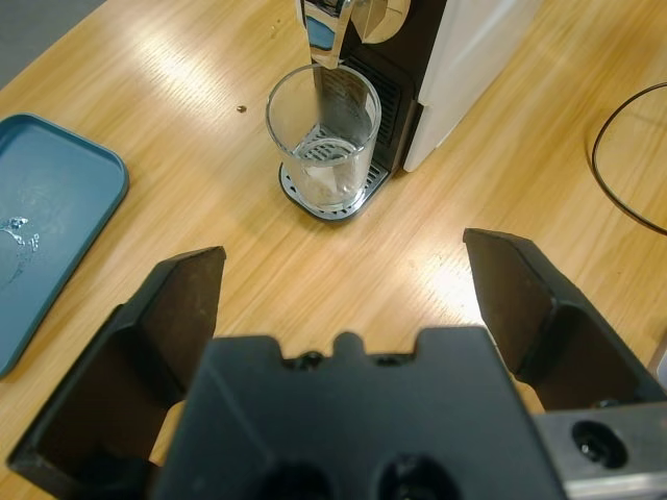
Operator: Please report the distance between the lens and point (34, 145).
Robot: Point (34, 145) sits about 303 mm away.
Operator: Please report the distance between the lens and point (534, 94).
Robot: Point (534, 94) sits about 324 mm away.
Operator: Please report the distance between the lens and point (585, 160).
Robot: Point (585, 160) sits about 307 mm away.
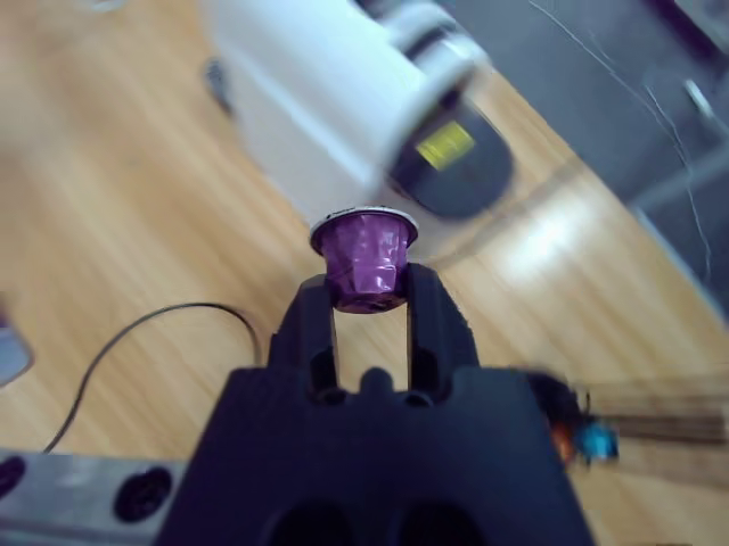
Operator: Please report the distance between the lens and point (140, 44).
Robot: Point (140, 44) sits about 395 mm away.
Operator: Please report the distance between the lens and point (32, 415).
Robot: Point (32, 415) sits about 266 mm away.
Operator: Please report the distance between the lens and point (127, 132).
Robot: Point (127, 132) sits about 358 mm away.
